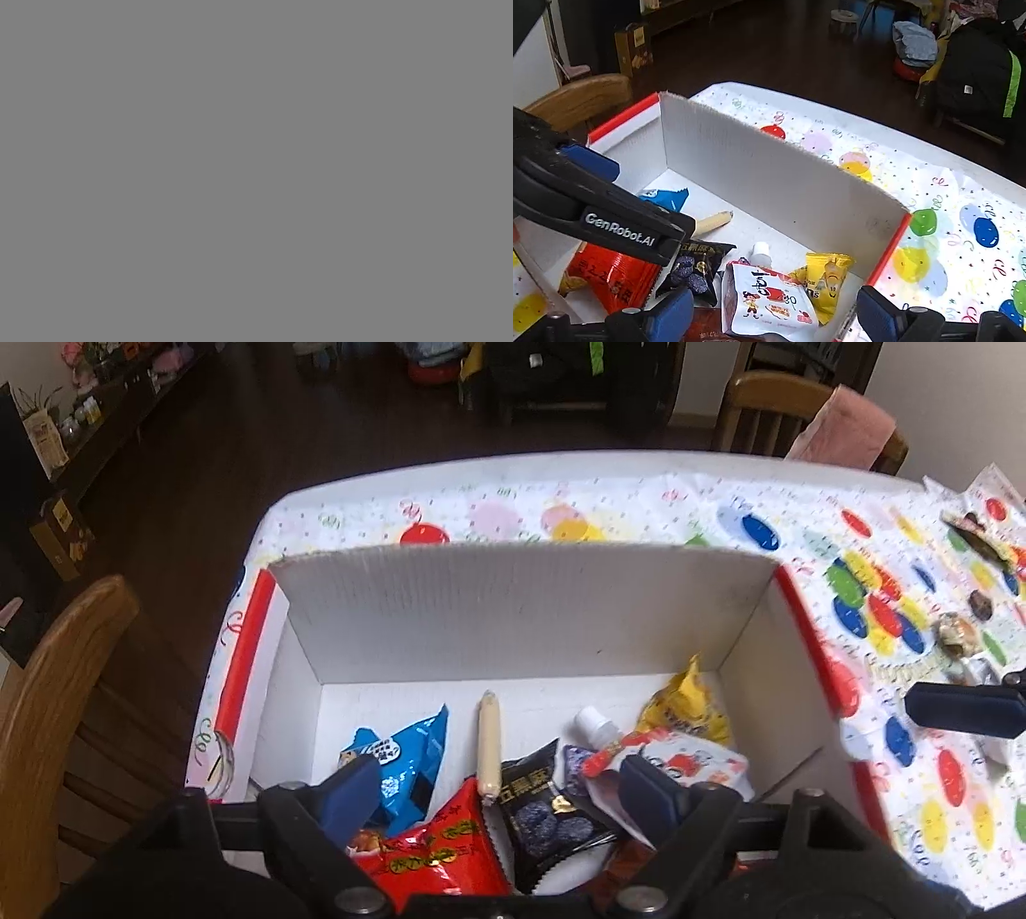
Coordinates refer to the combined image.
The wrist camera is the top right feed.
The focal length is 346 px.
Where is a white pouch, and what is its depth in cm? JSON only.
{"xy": [767, 301], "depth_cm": 25.8}
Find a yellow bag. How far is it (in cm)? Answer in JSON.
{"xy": [825, 276], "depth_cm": 29.1}
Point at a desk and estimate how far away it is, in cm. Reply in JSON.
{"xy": [986, 252], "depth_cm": 36.3}
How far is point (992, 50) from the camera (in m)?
1.344
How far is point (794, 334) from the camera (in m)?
0.253
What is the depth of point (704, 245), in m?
0.307
